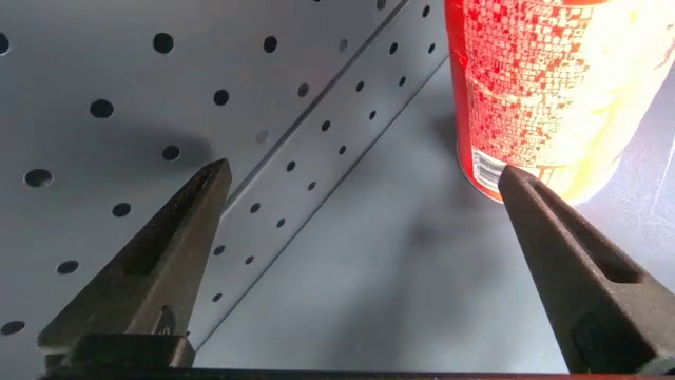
Does the spot at pixel (658,355) appear deeper in the image than the spot at pixel (591,202)? Yes or no?
No.
Which one's nearer, the spot at pixel (614,270) or the spot at pixel (591,205)? Answer in a sentence.
The closer one is the spot at pixel (614,270).
Between the spot at pixel (617,259) and the spot at pixel (658,355), how far is it? Tell me briefly.
roughly 25 millimetres
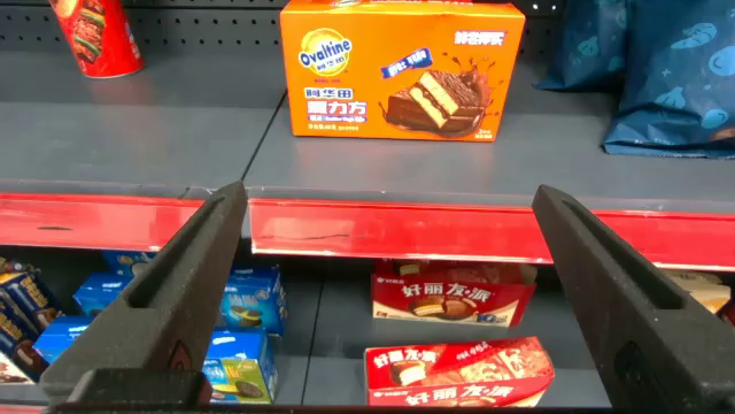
Does the spot at pixel (423,238) appear deeper in the image than the spot at pixel (521,102)? Yes or no?
No.
Which one's nearer, the spot at pixel (445,52) or the spot at pixel (67,63)? Answer in a sentence.
The closer one is the spot at pixel (445,52).
Between the spot at pixel (351,362) and the spot at pixel (417,366), how far is it? Tell me briefly.
roughly 160 millimetres
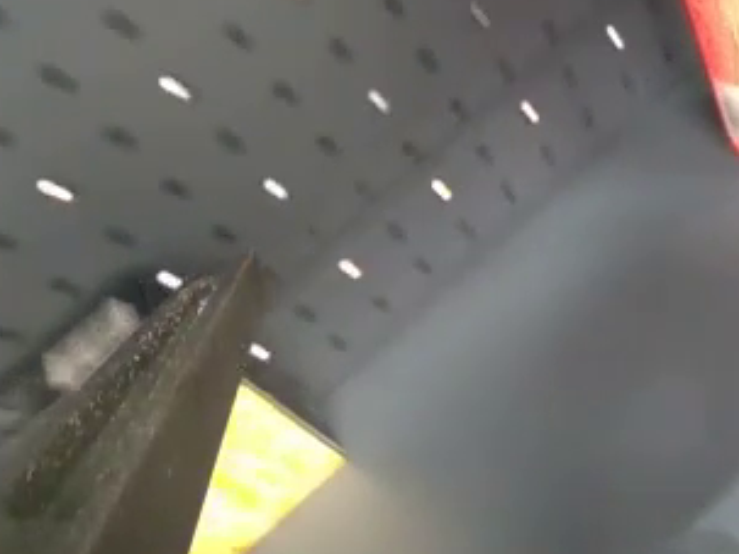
Does the spot at pixel (259,240) appear deeper in the image than the spot at pixel (1,135)? Yes or no?
Yes.
Which one's nearer, the spot at pixel (637,477) or the spot at pixel (628,159)? Answer in a sentence.
The closer one is the spot at pixel (637,477).
Between the spot at pixel (1,135) and the spot at pixel (125,176), how far is it? Tell me briefly.
roughly 37 millimetres
